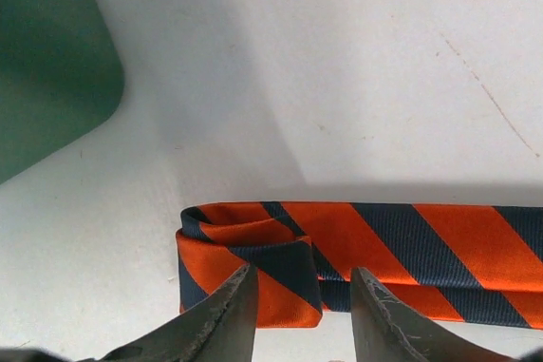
Query: How close are the fingertips to the green organiser tray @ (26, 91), distance-wise?
A) 7.8 cm B) 31.9 cm C) 12.4 cm D) 19.9 cm
Result: C
